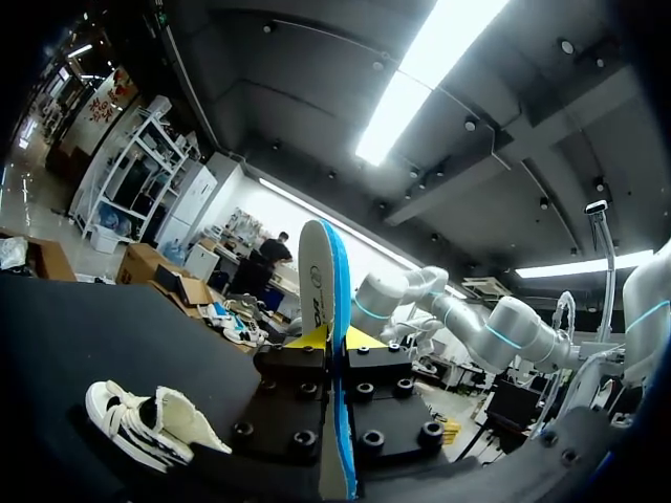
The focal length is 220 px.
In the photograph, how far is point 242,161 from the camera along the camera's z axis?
4.473m

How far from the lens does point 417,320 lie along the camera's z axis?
1.363 m

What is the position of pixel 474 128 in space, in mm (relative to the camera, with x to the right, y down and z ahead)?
(1560, -1345, 1915)

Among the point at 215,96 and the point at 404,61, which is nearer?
the point at 404,61

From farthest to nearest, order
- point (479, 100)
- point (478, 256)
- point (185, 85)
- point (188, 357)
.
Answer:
point (478, 256), point (185, 85), point (479, 100), point (188, 357)

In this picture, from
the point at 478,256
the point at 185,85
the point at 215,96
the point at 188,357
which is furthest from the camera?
the point at 478,256

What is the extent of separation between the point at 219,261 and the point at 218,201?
132.7 cm

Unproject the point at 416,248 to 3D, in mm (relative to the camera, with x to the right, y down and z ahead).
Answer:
(1797, 66, 4829)

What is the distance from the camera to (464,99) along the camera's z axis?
5.573ft

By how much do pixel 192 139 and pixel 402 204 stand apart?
13.131 feet

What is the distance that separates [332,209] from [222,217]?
258.5cm

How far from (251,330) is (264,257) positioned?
2.055 metres

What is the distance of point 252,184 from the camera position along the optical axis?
492.2 centimetres

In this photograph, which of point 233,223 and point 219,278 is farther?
point 233,223

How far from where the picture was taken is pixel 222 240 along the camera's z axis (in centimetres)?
458.6

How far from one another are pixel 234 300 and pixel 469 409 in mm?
4778

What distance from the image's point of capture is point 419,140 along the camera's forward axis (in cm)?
268.3

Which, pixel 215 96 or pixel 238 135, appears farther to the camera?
pixel 238 135

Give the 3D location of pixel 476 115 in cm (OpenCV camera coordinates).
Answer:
(154.8, -145.5, 179.7)

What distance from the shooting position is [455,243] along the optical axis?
4656 millimetres

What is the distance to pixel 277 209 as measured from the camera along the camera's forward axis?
16.156 feet

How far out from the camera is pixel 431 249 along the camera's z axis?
16.027 feet

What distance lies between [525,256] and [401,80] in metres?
4.264
